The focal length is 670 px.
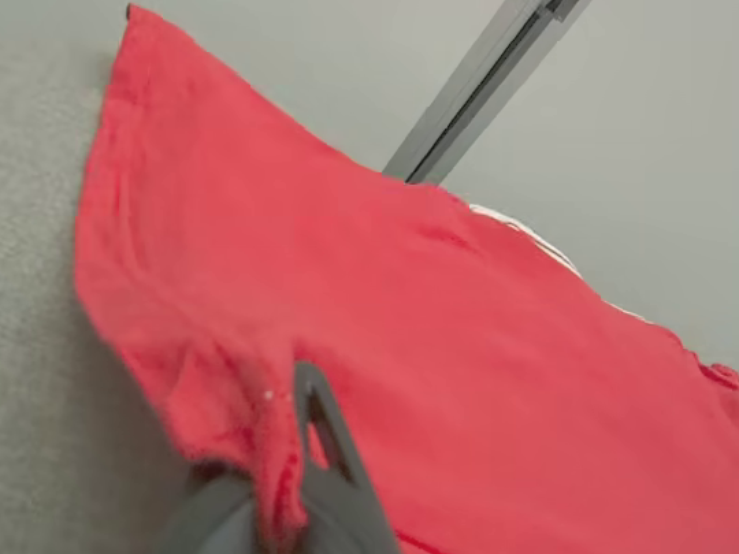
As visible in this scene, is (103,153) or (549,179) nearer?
(103,153)

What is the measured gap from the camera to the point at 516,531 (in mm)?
192

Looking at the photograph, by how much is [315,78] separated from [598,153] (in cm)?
31.3

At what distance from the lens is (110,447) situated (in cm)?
15.4

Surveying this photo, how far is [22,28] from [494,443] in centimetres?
27.7

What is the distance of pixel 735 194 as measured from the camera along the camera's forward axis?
2.621 ft

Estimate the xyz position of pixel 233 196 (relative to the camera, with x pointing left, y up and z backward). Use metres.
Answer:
(0.052, 0.031, -0.257)

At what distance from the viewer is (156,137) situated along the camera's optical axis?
0.860 ft

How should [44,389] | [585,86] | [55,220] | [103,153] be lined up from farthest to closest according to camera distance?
[585,86] → [103,153] → [55,220] → [44,389]

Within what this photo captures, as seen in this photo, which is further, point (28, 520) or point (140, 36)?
point (140, 36)

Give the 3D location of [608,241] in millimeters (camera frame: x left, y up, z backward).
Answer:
(-276, 41, -826)

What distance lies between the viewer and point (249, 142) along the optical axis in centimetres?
29.5

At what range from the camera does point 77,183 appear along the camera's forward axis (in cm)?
22.6

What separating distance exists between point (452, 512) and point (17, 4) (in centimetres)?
31.4

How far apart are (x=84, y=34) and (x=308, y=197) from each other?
0.515 feet

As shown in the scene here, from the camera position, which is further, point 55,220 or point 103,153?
point 103,153

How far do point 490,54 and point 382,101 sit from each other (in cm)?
11.3

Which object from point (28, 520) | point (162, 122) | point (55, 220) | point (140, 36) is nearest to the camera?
point (28, 520)

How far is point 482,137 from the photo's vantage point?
0.745 meters

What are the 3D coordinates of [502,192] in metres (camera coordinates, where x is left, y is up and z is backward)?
(-0.147, 0.095, -0.783)

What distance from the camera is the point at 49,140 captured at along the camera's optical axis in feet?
0.780

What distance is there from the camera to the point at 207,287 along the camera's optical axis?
20.0 cm

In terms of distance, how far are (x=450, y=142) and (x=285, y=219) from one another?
511mm
